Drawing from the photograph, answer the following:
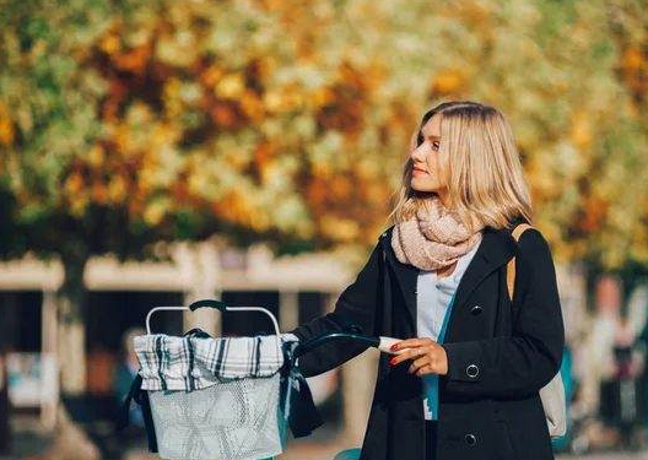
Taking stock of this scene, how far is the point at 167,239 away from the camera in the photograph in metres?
26.8

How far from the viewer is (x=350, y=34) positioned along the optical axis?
75.5 feet

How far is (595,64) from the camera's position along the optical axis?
28.0 m

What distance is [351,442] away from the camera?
101ft

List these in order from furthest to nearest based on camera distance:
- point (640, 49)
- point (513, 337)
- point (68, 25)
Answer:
1. point (640, 49)
2. point (68, 25)
3. point (513, 337)

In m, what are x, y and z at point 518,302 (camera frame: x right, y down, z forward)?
(0.53, 0.20, 6.55)

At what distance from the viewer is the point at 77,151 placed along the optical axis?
22069mm

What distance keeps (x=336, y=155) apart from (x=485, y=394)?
17.6 meters

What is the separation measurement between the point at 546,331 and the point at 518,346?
8 cm

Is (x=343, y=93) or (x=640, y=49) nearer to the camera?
(x=343, y=93)

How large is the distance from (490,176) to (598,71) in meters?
21.4

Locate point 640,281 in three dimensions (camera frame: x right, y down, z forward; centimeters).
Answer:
(557, 91, 4270)

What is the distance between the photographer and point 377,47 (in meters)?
23.4

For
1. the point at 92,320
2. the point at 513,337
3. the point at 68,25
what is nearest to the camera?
the point at 513,337

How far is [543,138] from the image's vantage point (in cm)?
2678

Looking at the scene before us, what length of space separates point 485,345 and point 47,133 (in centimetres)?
1574

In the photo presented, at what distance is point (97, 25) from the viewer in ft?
69.7

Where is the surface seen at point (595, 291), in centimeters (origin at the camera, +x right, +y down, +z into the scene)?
(409, 92, 3646)

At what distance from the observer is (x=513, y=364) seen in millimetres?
6403

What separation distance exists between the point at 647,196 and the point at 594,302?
628 cm

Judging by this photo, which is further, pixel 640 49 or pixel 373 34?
pixel 640 49

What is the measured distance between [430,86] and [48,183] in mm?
4396

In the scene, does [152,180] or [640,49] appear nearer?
[152,180]
